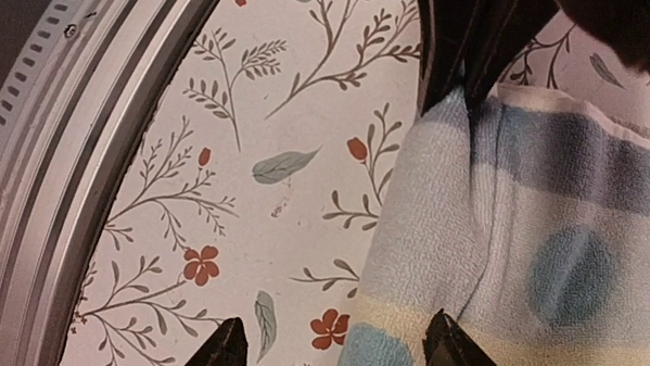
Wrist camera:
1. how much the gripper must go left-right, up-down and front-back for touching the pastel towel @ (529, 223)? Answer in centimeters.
To get to the pastel towel: 7.6 cm to the right, 0.5 cm up and 4.1 cm forward.
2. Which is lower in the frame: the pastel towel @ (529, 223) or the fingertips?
In the frame, the fingertips appear lower than the pastel towel @ (529, 223).
